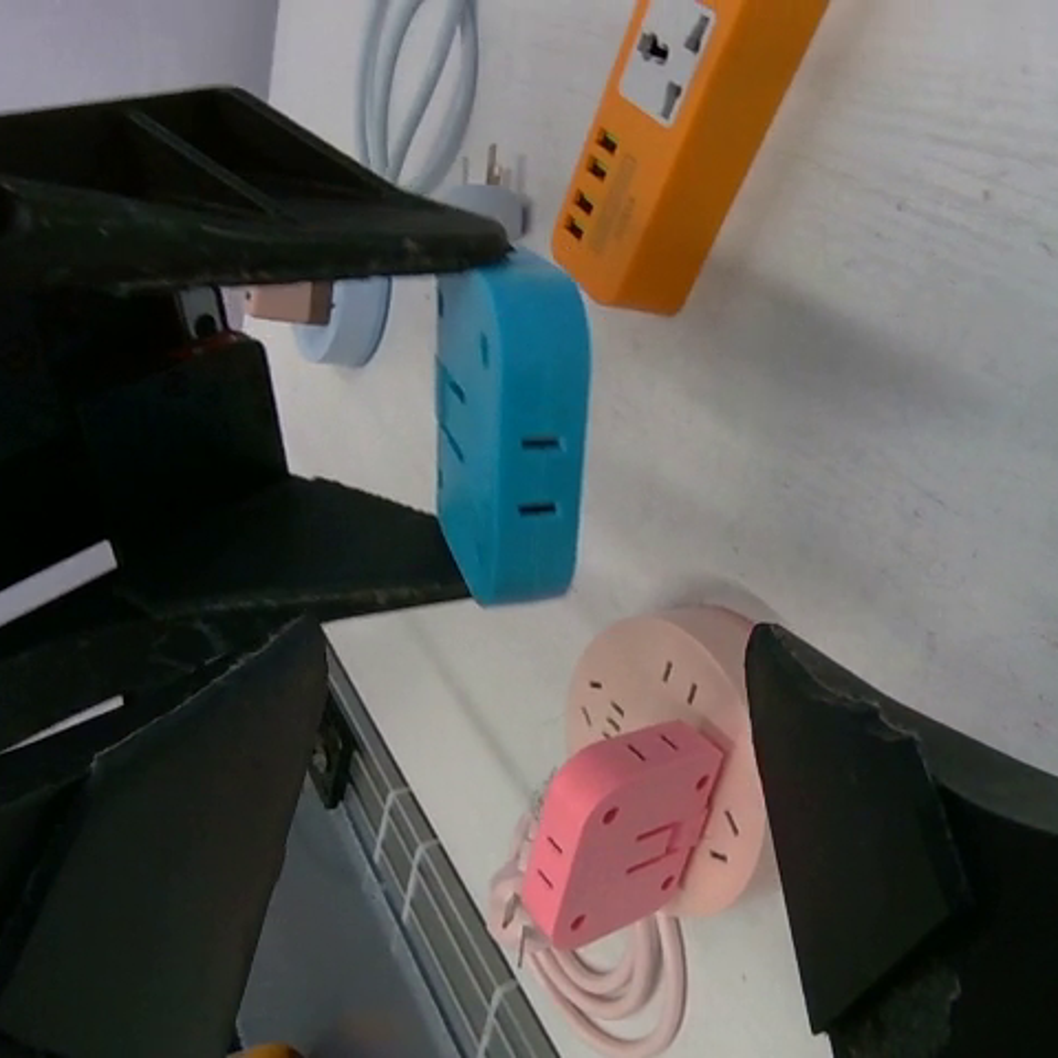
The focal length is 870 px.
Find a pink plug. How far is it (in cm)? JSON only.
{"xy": [627, 803], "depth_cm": 23.6}
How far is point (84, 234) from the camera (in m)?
0.137
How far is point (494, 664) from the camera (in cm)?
43.2
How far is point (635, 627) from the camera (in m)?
0.297
